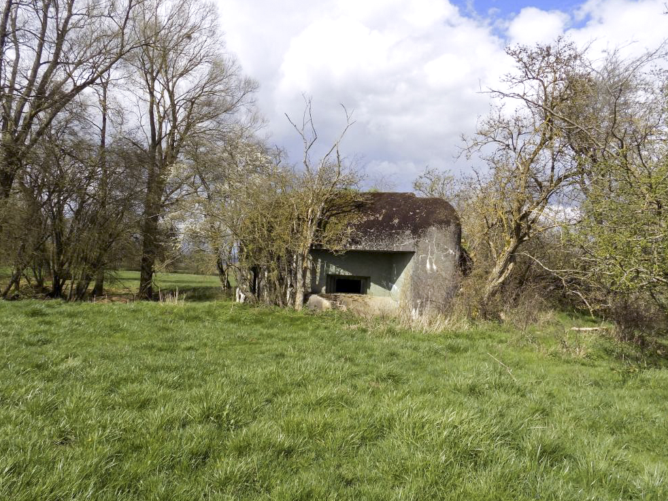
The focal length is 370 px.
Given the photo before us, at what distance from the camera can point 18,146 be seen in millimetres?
11539

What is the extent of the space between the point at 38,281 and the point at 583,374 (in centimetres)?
1487

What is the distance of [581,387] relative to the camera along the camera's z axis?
17.0ft

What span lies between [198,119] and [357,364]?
649 inches

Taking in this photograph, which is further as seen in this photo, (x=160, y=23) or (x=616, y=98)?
(x=160, y=23)

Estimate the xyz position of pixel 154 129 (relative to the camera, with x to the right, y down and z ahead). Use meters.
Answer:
(-8.55, -5.75, 17.88)

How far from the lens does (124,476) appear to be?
8.38 ft

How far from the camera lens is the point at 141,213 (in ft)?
45.7

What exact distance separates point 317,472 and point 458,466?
3.59ft

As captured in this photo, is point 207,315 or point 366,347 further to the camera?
point 207,315

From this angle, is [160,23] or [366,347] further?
[160,23]

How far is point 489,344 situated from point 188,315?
6.79m

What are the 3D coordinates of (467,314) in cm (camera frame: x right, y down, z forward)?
(380, 182, 1050)

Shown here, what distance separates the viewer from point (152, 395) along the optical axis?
153 inches

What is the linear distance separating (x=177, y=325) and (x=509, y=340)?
697 centimetres

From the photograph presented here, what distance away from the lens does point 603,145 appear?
23.2ft

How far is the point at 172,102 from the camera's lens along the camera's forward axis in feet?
59.0

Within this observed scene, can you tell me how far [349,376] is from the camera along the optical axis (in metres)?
4.98

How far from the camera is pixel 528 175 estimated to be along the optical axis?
1101cm

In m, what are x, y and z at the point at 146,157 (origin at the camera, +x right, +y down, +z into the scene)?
(-7.66, -3.80, 15.36)

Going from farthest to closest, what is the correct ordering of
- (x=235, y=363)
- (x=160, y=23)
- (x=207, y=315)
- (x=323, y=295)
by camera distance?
1. (x=160, y=23)
2. (x=323, y=295)
3. (x=207, y=315)
4. (x=235, y=363)

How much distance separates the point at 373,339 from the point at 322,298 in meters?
3.86

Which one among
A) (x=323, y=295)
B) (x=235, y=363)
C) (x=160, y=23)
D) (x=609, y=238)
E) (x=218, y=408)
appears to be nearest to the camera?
(x=218, y=408)
